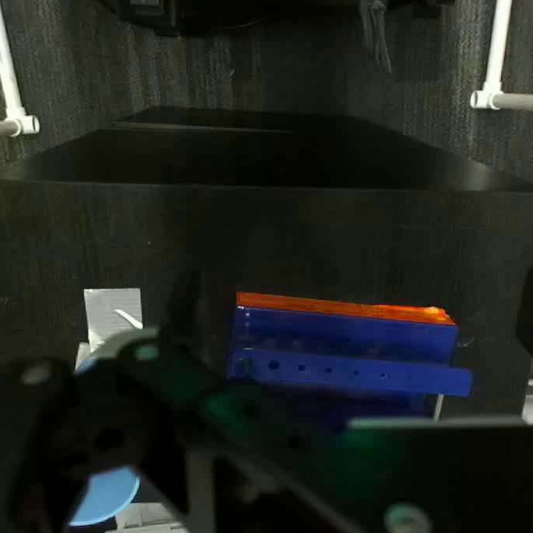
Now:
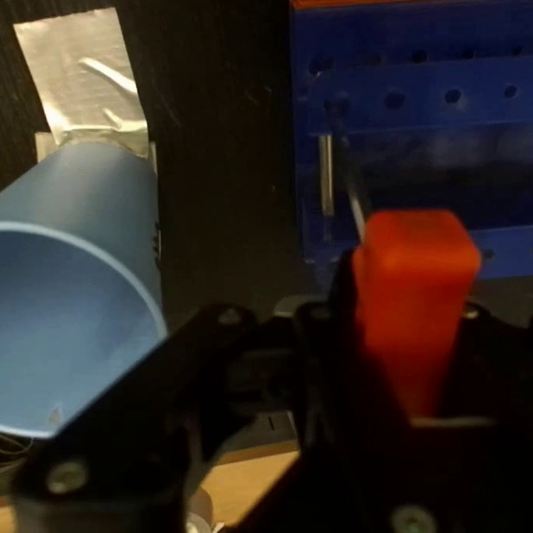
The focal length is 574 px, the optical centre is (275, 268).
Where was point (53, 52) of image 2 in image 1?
[101, 304]
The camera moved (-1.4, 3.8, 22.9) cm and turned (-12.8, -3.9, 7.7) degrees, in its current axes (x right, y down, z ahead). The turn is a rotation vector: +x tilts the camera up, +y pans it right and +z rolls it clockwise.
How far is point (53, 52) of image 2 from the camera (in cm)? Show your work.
Same point in image 1: (101, 304)
Lens distortion: small
With the camera's turn undone = (101, 304) rotated by (12.8, 3.9, -7.7) degrees = (140, 196)
Shift in y = 196 - 52 = 144 px
Pixels from centre = 196 - 268 = -72 px
Depth = (focal length × move down - pixels from centre × move ahead) / shift = (574 × 3.8 - (-72) × 22.9) / 144 = (2181.2 - (-1648.8)) / 144 = 3830 / 144 = 26.6 cm
